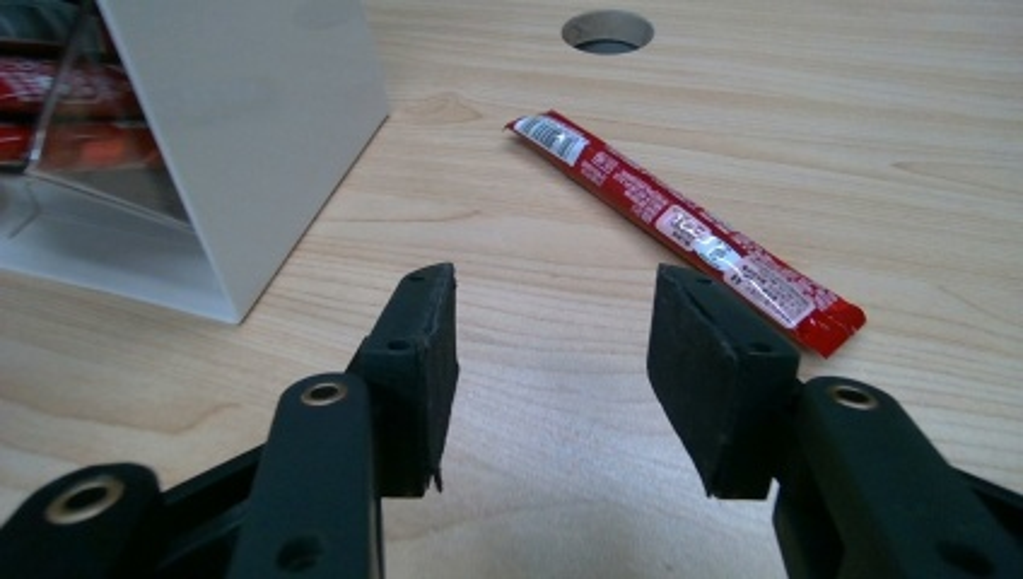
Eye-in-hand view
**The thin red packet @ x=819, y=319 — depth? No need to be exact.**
~0.16 m

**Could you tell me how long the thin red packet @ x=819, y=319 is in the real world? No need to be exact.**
~0.15 m

